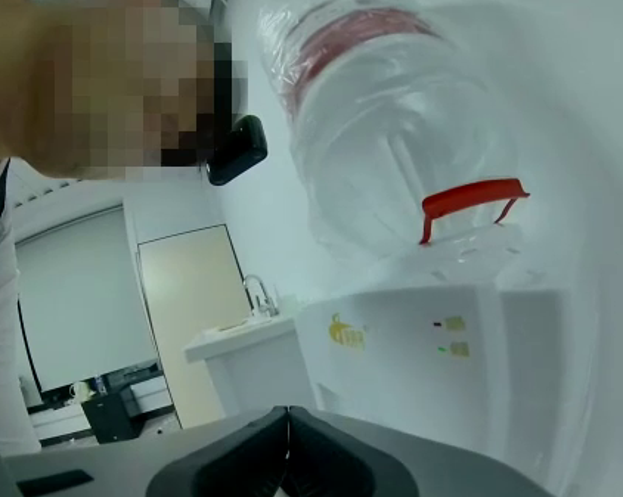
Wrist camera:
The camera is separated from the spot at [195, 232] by 194 centimetres.
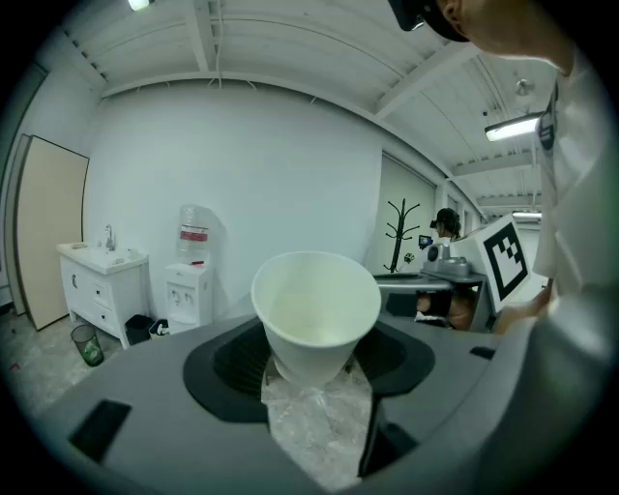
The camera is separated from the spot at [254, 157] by 110 centimetres.
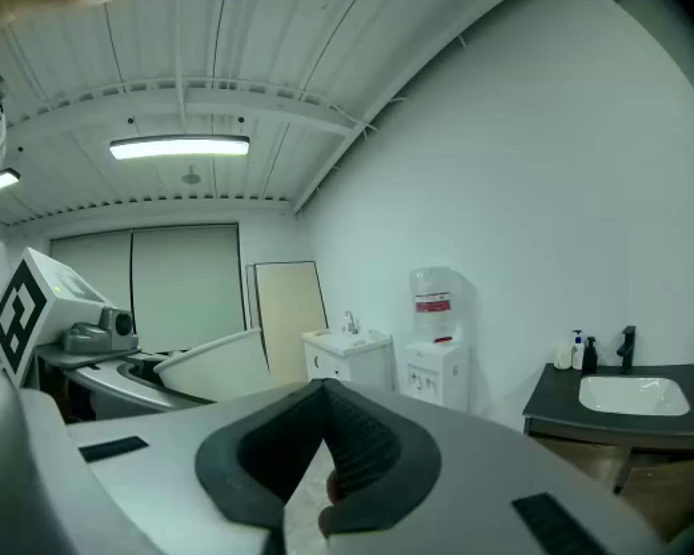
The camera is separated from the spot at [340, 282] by 234 centimetres.
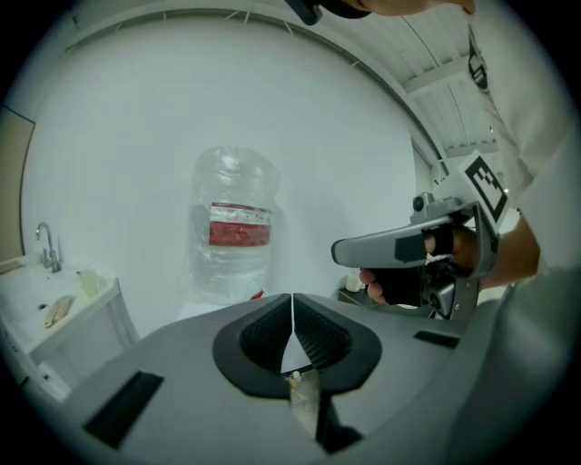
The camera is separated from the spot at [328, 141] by 66 centimetres.
